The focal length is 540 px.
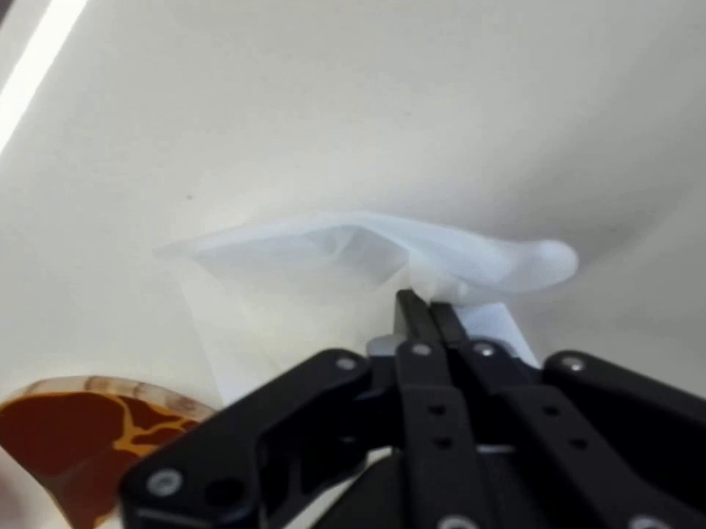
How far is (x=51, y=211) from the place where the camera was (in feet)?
0.615

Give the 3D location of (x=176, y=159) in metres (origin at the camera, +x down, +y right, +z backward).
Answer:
(-0.036, -0.060, -0.180)

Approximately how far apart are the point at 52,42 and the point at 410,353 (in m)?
0.152

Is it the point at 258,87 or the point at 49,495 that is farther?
the point at 49,495

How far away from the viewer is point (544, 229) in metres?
0.181

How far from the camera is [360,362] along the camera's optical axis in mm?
121

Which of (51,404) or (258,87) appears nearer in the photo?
(258,87)

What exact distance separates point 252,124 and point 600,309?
132 millimetres

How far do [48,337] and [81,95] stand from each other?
9.3 cm

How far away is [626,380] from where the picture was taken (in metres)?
0.117

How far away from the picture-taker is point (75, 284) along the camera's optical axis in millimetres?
195

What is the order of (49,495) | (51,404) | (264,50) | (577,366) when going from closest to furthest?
1. (577,366)
2. (264,50)
3. (51,404)
4. (49,495)

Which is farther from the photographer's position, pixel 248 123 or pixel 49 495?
pixel 49 495

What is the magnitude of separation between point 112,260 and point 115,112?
0.173ft

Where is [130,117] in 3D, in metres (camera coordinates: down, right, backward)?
(-0.049, -0.074, -0.176)

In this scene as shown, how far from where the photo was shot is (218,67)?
0.170m

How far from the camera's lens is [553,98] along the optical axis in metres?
0.169

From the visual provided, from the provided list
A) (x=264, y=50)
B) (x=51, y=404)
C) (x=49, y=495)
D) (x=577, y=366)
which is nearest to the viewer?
(x=577, y=366)

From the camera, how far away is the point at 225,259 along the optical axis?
7.35 inches

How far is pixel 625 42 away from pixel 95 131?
0.168m

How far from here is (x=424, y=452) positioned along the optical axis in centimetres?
8.6

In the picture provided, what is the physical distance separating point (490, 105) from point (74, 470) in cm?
20.7

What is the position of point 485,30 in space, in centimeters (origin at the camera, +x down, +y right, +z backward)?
(-7.0, 3.9, -16.4)
